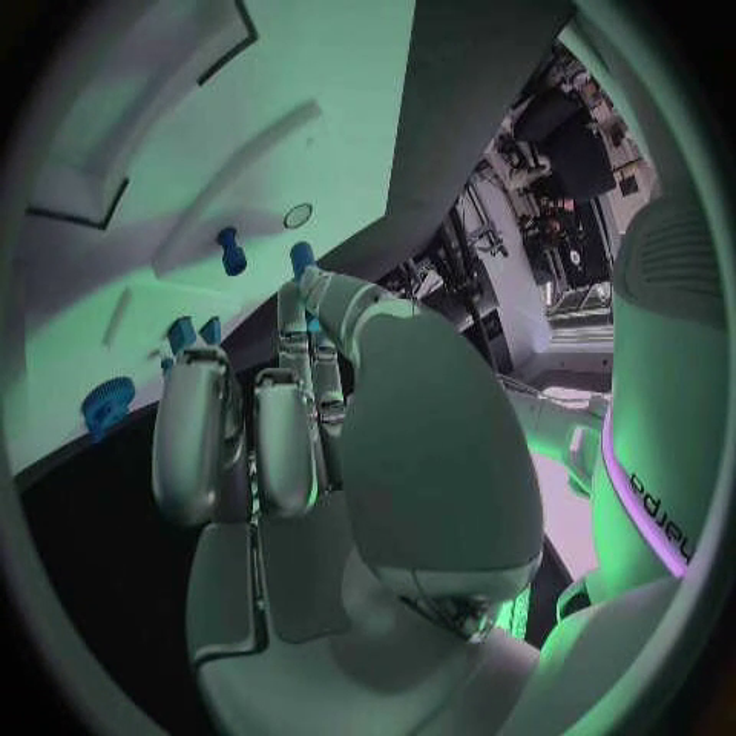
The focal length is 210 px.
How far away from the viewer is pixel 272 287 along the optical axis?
20.8 centimetres

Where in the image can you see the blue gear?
(109, 405)

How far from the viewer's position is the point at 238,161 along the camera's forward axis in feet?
0.21

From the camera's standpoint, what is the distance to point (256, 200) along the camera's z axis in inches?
3.55

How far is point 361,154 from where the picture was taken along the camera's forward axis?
10.9 centimetres

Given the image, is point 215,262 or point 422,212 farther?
point 422,212

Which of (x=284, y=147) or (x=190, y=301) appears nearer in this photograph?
(x=284, y=147)

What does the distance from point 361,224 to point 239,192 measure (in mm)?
152

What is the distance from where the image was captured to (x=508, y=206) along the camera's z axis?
1.94 m

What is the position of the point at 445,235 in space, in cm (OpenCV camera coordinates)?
(20.7, -26.7, 45.9)

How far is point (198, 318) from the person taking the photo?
0.14 metres

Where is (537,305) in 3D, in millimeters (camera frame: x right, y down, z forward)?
(2452, -691, 2255)

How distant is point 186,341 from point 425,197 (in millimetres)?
296

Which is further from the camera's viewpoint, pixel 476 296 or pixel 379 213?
pixel 476 296

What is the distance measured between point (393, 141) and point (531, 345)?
337.4 cm

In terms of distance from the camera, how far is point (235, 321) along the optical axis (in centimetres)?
21.5

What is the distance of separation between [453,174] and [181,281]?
0.29 meters

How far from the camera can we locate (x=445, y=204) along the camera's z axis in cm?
29.8
